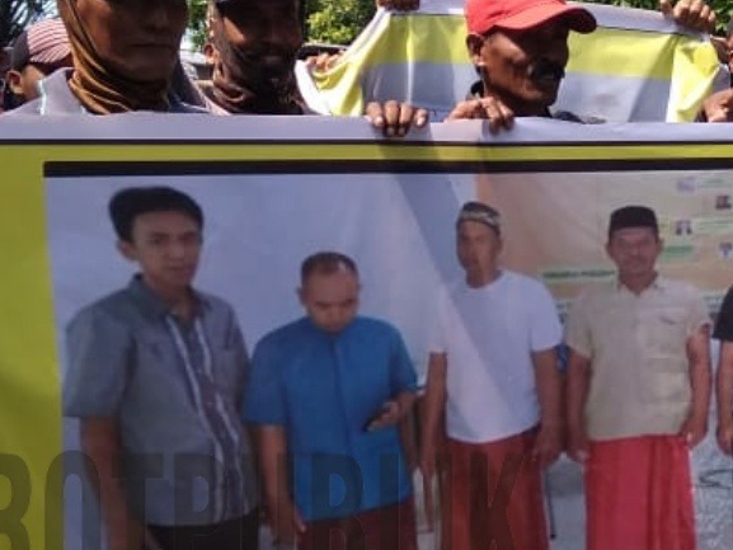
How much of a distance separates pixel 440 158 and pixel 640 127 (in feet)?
1.55

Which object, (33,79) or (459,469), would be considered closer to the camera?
(459,469)

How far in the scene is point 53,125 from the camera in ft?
7.60

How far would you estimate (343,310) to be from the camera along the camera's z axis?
8.40ft

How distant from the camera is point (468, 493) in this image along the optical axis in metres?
2.71

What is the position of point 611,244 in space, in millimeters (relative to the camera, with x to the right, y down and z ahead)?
(478, -59, 2877)

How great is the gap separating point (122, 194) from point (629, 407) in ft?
3.66

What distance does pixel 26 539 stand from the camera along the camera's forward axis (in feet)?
7.44

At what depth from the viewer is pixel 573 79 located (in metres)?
4.85

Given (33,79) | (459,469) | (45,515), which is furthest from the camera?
(33,79)

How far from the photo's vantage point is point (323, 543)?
100 inches

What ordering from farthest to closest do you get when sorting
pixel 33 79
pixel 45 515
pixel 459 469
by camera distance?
pixel 33 79, pixel 459 469, pixel 45 515

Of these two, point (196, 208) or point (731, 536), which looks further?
point (731, 536)

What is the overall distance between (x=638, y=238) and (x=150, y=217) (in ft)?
3.35

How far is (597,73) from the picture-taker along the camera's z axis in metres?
4.85

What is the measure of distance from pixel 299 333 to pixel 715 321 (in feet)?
3.11

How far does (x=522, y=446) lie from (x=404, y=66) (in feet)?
6.88

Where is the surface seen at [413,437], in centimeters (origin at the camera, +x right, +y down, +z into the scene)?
(8, 29, 264)

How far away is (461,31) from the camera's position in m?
4.70

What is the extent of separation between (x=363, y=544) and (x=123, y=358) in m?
0.55

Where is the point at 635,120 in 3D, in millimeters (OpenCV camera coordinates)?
(909, -523, 4983)

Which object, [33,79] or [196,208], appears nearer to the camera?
[196,208]

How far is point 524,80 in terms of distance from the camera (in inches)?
123
